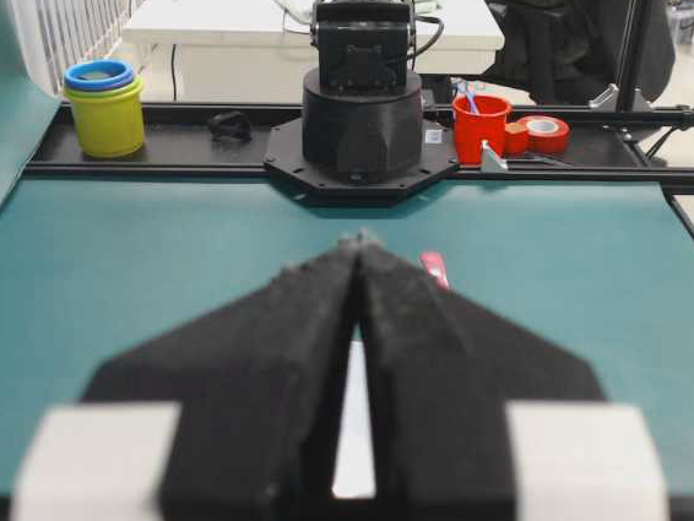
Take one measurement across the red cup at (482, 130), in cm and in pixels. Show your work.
Physical size: about 5.1 cm
Opposite edges: (455, 130), (504, 130)
Size in the image = 504 - 455 = 49 px
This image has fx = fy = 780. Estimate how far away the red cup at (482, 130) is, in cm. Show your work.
Distance = focal length * physical size / size in the image = 780 * 5.1 / 49 = 81.2 cm
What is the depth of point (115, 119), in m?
0.801
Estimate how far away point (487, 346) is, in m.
0.073
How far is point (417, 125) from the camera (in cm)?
74.6
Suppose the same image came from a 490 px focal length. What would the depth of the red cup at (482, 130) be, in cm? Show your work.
Distance = focal length * physical size / size in the image = 490 * 5.1 / 49 = 51.0 cm
